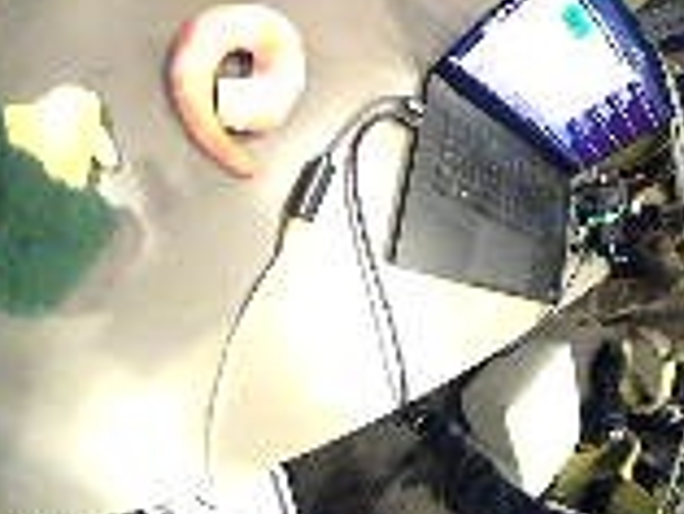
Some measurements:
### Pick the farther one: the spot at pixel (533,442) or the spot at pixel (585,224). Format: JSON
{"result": "spot at pixel (533,442)"}

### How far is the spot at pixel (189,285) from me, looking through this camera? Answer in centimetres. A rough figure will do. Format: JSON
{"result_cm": 27}

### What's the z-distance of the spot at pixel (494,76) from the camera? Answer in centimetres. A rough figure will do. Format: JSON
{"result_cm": 35}

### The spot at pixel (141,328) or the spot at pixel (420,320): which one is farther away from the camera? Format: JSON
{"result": "spot at pixel (420,320)"}

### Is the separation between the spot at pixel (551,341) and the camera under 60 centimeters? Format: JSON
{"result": false}

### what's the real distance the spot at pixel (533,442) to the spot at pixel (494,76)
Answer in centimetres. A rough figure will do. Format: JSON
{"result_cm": 128}

